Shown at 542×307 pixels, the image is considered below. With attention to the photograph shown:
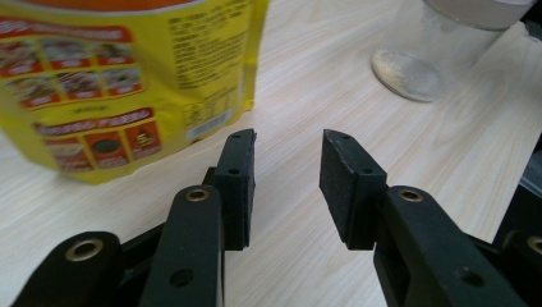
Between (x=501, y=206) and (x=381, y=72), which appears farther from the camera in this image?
(x=381, y=72)

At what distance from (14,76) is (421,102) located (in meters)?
0.283

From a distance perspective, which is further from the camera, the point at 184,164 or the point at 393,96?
the point at 393,96

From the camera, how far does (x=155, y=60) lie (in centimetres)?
11.8

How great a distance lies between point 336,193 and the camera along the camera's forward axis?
94 millimetres

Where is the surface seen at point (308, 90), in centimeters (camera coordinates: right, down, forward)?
(3.3, -5.5, 24.0)

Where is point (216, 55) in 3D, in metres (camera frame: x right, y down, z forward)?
(-0.026, -0.047, 0.132)

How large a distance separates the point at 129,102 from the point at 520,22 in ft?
1.770

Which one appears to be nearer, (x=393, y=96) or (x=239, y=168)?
(x=239, y=168)

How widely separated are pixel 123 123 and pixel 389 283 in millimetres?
132

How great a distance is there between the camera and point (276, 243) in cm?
16.1

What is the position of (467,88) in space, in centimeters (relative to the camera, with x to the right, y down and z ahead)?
(20.2, -6.7, 28.4)

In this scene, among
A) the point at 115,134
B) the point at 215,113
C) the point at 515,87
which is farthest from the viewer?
the point at 515,87

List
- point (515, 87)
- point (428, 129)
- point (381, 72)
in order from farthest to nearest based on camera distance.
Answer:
1. point (515, 87)
2. point (381, 72)
3. point (428, 129)

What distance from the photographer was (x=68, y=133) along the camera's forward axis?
5.09 inches

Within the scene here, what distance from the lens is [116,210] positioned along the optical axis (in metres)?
0.156

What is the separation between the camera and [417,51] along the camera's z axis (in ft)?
0.769

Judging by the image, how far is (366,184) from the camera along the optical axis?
0.262ft

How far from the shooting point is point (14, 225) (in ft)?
0.468

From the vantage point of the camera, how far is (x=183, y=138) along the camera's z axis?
0.169 m

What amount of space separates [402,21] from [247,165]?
219mm

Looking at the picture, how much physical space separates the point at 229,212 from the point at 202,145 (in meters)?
0.116

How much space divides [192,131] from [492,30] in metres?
0.222
